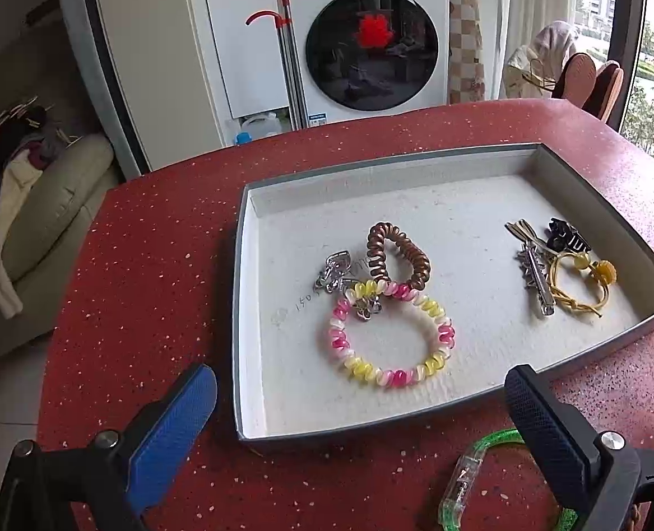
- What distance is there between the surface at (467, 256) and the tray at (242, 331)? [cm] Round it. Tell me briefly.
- Around 16cm, point to point.
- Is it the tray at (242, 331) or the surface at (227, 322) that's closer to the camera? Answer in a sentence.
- The closer one is the tray at (242, 331).
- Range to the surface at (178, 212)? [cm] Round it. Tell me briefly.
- 33cm.
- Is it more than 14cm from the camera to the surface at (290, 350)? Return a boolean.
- True
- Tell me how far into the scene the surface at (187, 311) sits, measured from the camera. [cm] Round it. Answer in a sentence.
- The depth is 24cm.
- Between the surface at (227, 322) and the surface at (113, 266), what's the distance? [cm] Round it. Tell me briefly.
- 16cm
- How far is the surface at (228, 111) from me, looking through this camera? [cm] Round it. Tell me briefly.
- 116cm or so.
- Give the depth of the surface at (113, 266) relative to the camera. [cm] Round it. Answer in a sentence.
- I'd estimate 29cm.
